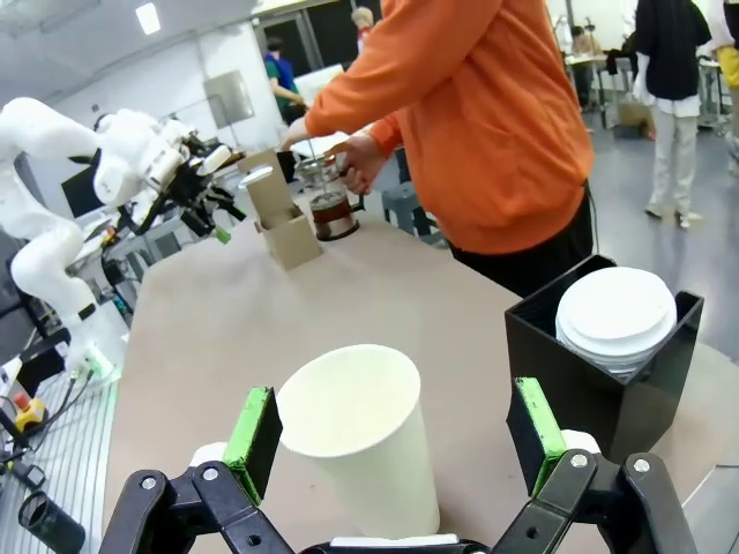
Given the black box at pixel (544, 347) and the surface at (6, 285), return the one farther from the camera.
The surface at (6, 285).

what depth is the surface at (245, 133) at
Around 5886 mm.

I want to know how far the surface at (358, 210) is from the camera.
Around 990 mm.

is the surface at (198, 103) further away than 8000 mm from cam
Nope.

